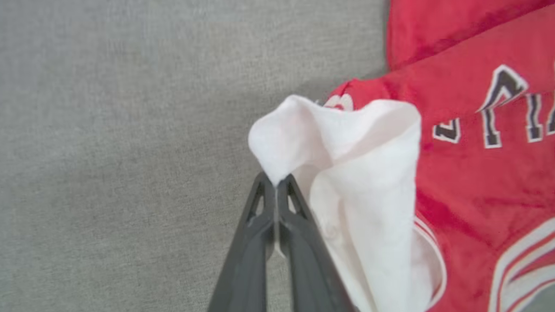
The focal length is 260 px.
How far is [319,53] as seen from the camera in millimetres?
193

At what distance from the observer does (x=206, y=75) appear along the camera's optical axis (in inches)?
7.44

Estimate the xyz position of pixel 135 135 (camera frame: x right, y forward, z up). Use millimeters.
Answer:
(-99, 183, 14)

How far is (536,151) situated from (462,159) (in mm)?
57

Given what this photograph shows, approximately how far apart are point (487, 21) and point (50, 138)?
318 millimetres

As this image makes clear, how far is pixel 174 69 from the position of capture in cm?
18.9

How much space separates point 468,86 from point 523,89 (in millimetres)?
30

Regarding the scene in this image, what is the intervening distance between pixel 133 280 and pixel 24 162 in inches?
4.55

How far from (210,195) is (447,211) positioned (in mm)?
161

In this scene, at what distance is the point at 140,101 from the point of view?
18.6 cm

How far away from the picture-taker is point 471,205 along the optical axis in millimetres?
176

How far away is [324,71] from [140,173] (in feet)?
0.485

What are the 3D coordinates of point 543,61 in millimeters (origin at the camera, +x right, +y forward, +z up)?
(150, 140, 53)

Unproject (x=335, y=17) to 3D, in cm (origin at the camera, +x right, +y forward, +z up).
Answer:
(4.3, 19.8, 10.4)

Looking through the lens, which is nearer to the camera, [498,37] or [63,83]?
[498,37]

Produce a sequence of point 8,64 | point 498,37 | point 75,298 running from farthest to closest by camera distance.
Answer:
1. point 8,64
2. point 75,298
3. point 498,37

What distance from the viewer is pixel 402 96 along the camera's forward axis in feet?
0.520

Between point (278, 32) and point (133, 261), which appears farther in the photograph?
point (278, 32)

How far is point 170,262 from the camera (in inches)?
6.92

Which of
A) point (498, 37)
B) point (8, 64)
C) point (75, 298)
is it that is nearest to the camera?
point (498, 37)

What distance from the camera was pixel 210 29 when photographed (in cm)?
19.4

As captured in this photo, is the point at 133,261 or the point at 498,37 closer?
the point at 498,37

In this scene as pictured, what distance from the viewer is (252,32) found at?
0.194m
